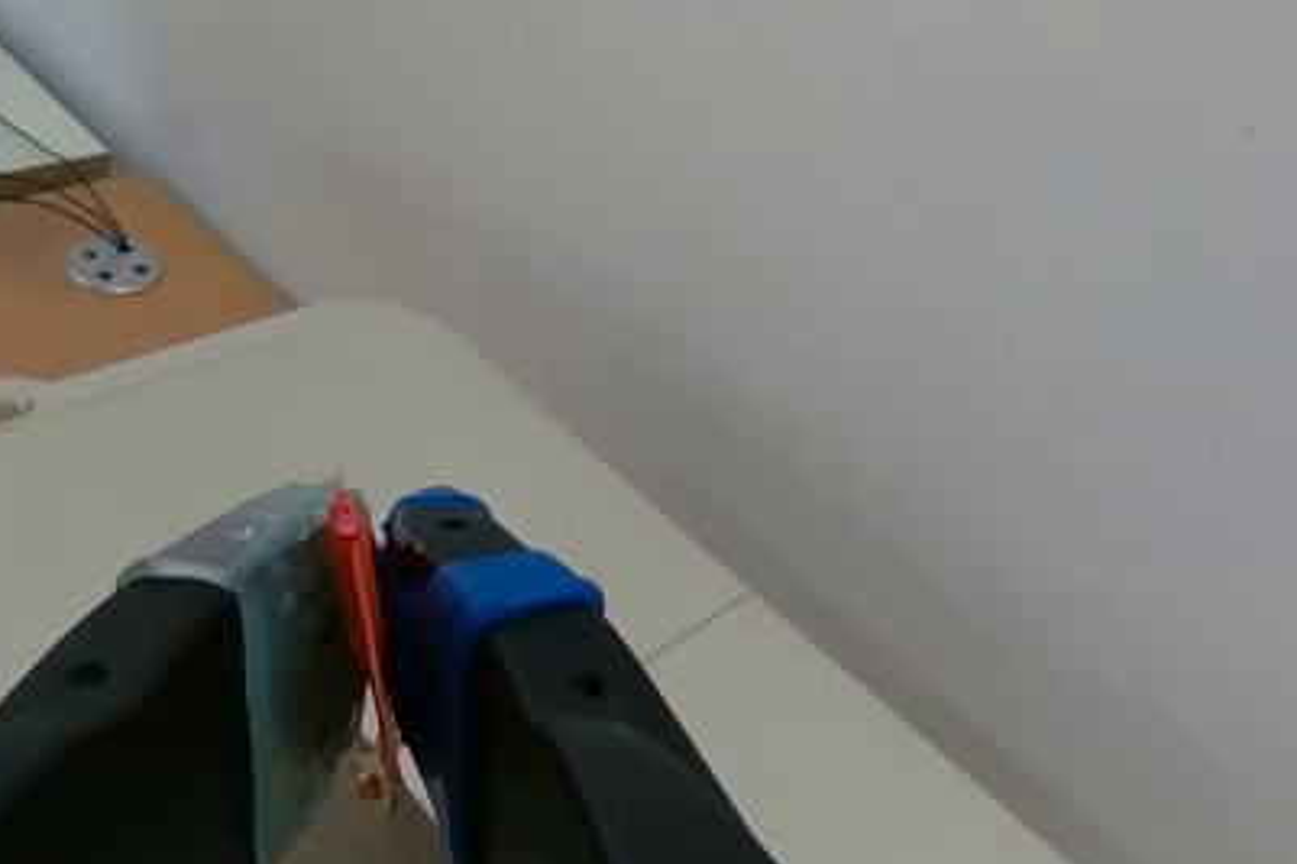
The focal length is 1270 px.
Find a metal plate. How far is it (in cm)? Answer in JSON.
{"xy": [101, 270], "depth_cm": 102.3}
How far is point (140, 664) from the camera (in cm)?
9.1
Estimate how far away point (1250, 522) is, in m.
0.558
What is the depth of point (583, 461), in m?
0.640
